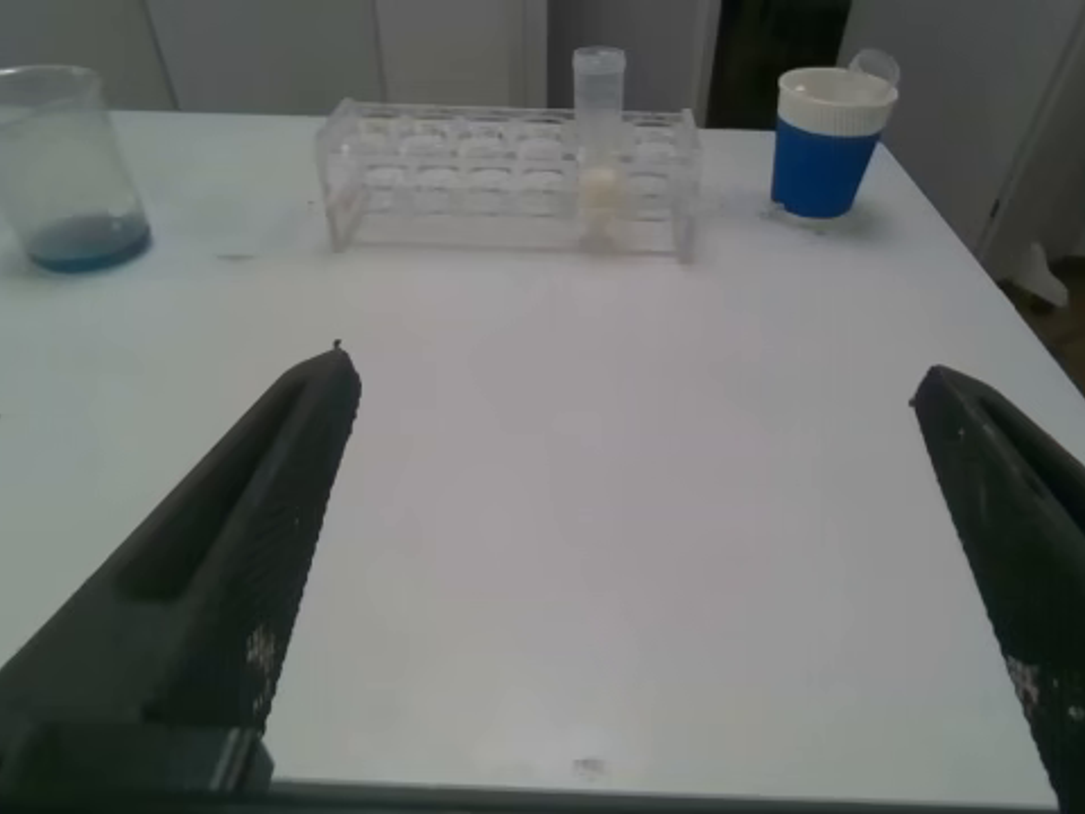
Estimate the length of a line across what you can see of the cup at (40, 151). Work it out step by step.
Actual size ≈ 12.0 cm
Edge pixels: (13, 68), (80, 269)
Size in pixels = sqrt((80 - 13)^2 + (269 - 68)^2) = 212 px
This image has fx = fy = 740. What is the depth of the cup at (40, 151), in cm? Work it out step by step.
Distance = focal length * actual size / size in pixels = 740 * 12.0 / 212 = 41.9 cm
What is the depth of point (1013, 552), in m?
0.09
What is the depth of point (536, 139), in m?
0.49
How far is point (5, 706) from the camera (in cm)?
6.2
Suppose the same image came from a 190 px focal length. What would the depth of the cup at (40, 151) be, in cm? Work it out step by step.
Distance = focal length * actual size / size in pixels = 190 * 12.0 / 212 = 10.8 cm
